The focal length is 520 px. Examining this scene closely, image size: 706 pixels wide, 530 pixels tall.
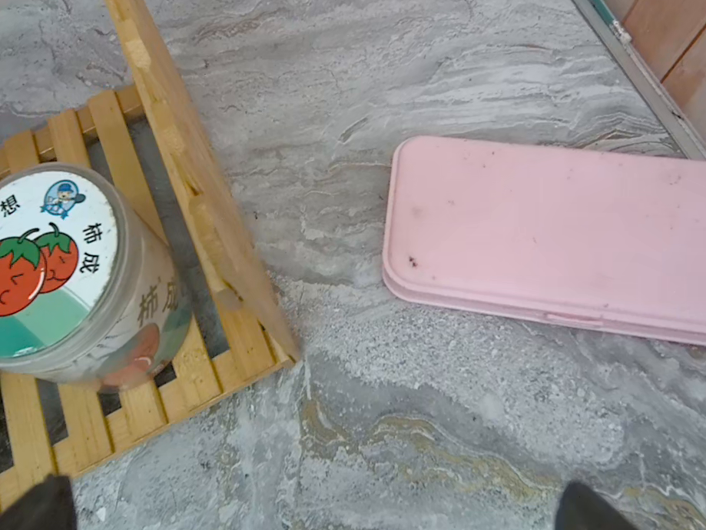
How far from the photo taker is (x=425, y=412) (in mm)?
290

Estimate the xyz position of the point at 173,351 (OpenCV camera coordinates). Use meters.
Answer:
(-0.099, 0.043, 0.280)

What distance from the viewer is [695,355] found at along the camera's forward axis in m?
0.297

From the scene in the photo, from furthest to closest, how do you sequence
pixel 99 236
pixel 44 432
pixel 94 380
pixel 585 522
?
pixel 44 432 > pixel 94 380 > pixel 99 236 > pixel 585 522

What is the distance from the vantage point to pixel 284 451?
285 mm

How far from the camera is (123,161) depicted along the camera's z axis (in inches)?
12.87

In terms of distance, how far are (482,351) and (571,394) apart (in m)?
0.049

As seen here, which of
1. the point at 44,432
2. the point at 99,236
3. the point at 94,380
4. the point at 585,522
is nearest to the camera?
the point at 585,522

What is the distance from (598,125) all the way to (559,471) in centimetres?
20.1

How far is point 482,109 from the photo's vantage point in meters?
0.349

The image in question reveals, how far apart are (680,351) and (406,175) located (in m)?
0.171

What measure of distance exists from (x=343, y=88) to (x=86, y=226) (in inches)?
8.24

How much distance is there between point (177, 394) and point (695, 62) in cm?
39.8

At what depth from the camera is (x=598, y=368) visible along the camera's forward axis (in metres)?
0.295

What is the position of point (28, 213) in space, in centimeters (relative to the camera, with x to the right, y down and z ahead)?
(-14.2, -2.1, 21.3)

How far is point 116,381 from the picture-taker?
0.837 feet

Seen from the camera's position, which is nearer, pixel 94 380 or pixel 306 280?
pixel 94 380

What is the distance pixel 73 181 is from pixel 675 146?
1.150 feet

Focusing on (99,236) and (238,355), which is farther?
(238,355)

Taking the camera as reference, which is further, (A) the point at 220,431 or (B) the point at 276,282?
(B) the point at 276,282

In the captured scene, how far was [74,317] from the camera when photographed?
0.202 meters

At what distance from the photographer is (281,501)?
0.278 m

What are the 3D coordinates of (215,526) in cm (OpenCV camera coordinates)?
(-7.3, 12.5, 27.5)
